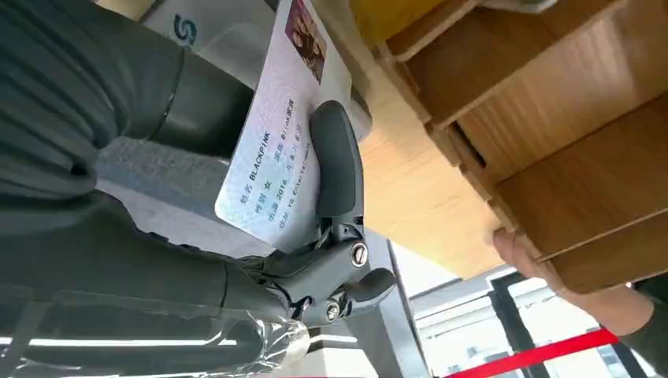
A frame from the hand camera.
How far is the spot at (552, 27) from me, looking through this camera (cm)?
11.5 cm

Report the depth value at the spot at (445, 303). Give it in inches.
115.6 in

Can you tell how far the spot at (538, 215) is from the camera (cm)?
18.6 cm

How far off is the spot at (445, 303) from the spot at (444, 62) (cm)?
311.3 cm

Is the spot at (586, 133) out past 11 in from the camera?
no

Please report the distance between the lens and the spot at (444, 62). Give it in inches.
5.6 in

